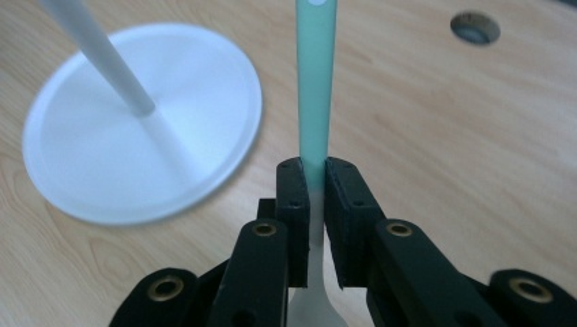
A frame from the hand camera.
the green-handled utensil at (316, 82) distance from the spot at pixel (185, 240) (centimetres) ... 18.1
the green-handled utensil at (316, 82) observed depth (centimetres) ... 8.3
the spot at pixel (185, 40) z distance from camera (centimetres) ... 29.2
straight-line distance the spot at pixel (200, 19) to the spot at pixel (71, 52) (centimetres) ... 13.8
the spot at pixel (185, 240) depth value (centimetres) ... 22.1
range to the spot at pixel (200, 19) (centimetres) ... 32.1
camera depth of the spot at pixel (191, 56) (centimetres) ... 28.3
